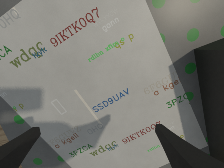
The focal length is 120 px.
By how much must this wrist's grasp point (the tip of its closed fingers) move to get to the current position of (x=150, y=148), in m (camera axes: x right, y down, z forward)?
(0.072, 0.066, 0.090)

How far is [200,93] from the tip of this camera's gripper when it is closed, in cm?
14.7

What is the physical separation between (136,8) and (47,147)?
226 mm

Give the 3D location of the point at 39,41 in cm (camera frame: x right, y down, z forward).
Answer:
(-8.2, -4.9, 13.3)

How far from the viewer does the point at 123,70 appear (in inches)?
5.78

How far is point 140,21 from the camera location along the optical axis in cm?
13.0

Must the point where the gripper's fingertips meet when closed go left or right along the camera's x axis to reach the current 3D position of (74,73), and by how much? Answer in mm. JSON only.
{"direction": "left", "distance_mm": 35}

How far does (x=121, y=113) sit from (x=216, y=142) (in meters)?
0.140

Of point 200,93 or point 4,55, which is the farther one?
point 200,93

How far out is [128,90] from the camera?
15.5 cm

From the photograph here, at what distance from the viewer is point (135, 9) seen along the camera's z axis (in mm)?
127

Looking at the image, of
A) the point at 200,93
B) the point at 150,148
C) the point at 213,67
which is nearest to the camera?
the point at 213,67

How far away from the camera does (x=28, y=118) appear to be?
163 mm

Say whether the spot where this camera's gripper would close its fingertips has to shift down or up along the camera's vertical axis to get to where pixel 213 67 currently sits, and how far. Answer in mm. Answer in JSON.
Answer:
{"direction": "up", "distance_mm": 54}

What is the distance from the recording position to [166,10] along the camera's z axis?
12.8 centimetres

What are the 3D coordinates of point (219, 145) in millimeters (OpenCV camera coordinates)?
(147, 84, 161)

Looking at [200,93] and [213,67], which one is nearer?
[213,67]

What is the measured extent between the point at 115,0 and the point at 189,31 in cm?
9.2

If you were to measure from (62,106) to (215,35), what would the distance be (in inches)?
8.26

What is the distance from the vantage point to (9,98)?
154 millimetres

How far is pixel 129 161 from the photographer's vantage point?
194 mm

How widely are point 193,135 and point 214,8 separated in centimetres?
17.1

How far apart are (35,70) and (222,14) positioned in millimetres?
226

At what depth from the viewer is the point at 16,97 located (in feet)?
0.504

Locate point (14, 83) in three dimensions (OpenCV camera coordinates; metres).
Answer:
(-0.122, 0.000, 0.148)

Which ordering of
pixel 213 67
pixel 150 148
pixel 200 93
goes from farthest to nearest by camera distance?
pixel 150 148, pixel 200 93, pixel 213 67
